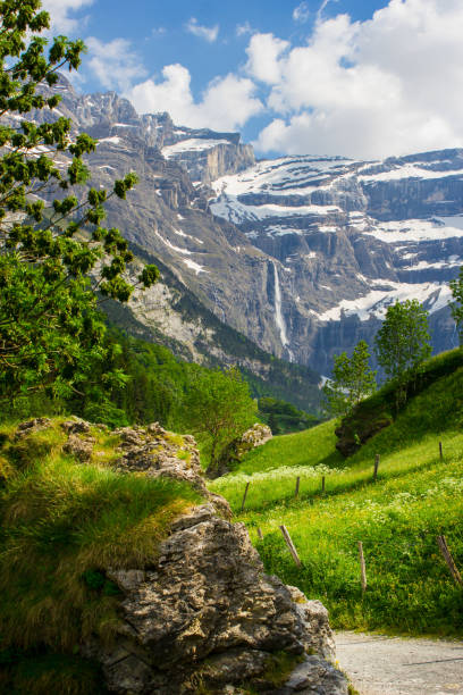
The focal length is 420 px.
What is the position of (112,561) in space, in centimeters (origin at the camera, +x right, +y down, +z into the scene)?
(-214, 386, 762)

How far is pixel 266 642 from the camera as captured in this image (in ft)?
24.7

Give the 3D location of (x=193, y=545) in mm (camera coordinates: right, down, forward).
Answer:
(-719, 3747, 8000)

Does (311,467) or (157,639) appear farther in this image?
(311,467)

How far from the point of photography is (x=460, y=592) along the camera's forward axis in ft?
44.1

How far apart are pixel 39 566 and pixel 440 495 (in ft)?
66.3

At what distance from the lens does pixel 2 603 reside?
24.6 ft

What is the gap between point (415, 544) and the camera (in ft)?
54.9

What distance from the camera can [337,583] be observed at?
54.6 feet

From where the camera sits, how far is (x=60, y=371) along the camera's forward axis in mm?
10016

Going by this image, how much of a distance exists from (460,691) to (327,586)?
861 cm

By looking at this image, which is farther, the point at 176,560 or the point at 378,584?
the point at 378,584

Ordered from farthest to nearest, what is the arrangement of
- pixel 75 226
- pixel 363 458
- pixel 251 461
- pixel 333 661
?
pixel 251 461, pixel 363 458, pixel 75 226, pixel 333 661

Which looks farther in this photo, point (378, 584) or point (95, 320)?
point (378, 584)

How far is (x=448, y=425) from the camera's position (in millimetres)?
38781

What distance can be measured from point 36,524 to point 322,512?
20597 mm

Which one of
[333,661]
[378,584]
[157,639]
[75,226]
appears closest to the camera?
[157,639]

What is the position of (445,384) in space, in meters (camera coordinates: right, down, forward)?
(22.48, 3.88, 44.44)

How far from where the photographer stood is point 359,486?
32125mm

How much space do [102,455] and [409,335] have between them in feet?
133

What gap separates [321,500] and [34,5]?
31.2m

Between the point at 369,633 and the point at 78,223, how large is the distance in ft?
50.0

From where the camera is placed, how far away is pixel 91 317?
34.3 feet
